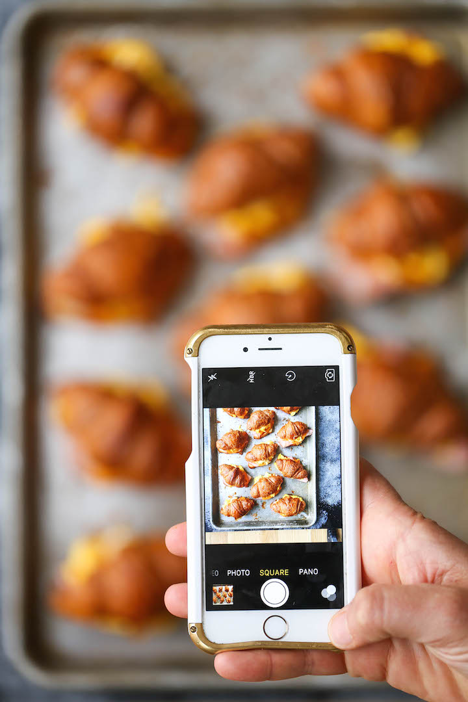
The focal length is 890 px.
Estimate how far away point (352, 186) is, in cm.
68.0
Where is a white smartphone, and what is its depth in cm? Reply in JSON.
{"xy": [272, 486], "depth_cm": 39.2}
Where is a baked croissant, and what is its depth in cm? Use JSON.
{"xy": [257, 301], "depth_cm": 63.0}
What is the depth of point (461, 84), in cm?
67.4
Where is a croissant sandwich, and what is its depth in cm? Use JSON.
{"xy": [119, 273], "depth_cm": 63.7}
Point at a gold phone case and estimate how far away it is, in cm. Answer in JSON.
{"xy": [192, 353], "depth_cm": 40.0}
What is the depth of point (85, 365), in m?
0.667
